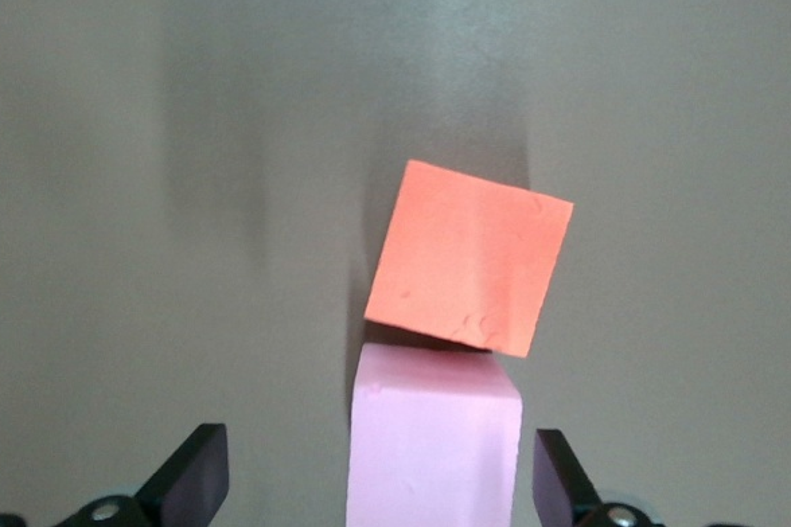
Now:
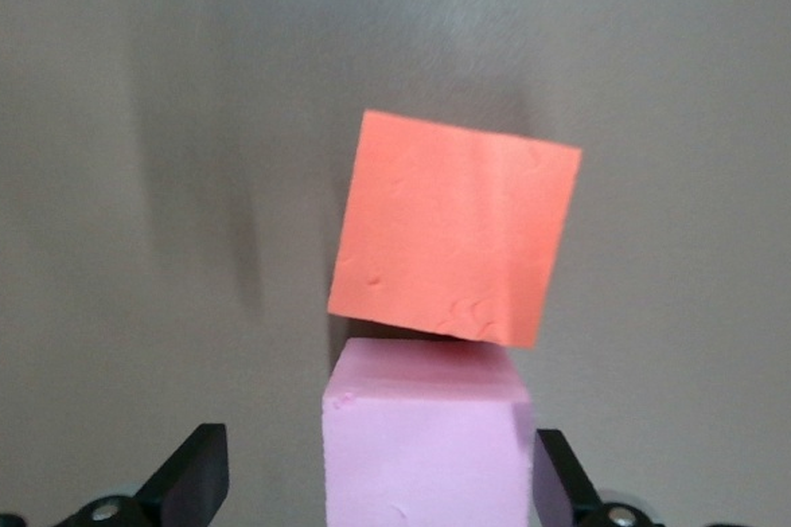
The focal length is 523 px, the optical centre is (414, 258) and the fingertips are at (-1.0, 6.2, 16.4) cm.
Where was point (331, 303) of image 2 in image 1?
[369, 309]
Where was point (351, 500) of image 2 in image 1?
[370, 475]
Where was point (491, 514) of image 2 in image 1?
[483, 491]
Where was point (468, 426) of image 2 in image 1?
[470, 417]
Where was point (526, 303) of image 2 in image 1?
[524, 320]
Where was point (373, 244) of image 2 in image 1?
[406, 265]
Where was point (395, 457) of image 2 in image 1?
[409, 440]
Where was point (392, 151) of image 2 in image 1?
[427, 193]
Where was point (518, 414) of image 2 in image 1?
[511, 409]
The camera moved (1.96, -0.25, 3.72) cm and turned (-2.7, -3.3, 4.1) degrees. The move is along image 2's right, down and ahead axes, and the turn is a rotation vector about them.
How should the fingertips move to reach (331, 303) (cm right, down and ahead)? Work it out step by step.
Match in image 1: (369, 309)
Lens distortion: small
Without the rotation = (369, 309) rotated by (2.7, 3.3, -4.1) degrees = (402, 286)
Disparity in x = 402 − 331 = 71 px
Pixels from centre = 402 − 414 = -12 px
Depth = (focal length × move right − pixels from centre × move ahead) / disparity = (523 × 1.96 − (-12) × 3.72) / 71 = (1025.08 − (-44.64)) / 71 = 1069.72 / 71 = 15.1 cm
Right of the camera = (x − centre x) × depth / focal length = (331 − 414) × 15.1 / 523 = -2.4 cm
Down from the camera = (y − centre y) × depth / focal length = (303 − 258) × 15.1 / 523 = 1.3 cm
From the fingertips = (right, down, depth) − fingertips = (-2.4, 1.3, 15.1) − (-1.0, 6.2, 16.4) = (-1.4, -4.9, -1.3) cm
If I closed now, would that point be between the fingertips? no
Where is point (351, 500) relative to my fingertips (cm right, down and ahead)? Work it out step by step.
Match in image 1: (370, 475)
Lens distortion: small
Without the rotation = (370, 475) rotated by (2.7, 3.3, -4.1) degrees = (415, 448)
Disparity in x = 415 − 351 = 64 px
Pixels from centre = 415 − 414 = 1 px
Depth = (focal length × move right − pixels from centre × move ahead) / disparity = (523 × 1.96 − 1 × 3.72) / 64 = (1025.08 − 3.72) / 64 = 1021.36 / 64 = 16.0 cm
Right of the camera = (x − centre x) × depth / focal length = (351 − 414) × 16.0 / 523 = -1.9 cm
Down from the camera = (y − centre y) × depth / focal length = (500 − 258) × 16.0 / 523 = 7.4 cm
From the fingertips = (right, down, depth) − fingertips = (-1.9, 7.4, 16.0) − (-1.0, 6.2, 16.4) = (-0.9, 1.2, -0.4) cm
If I closed now, would that point be between the fingertips? maybe
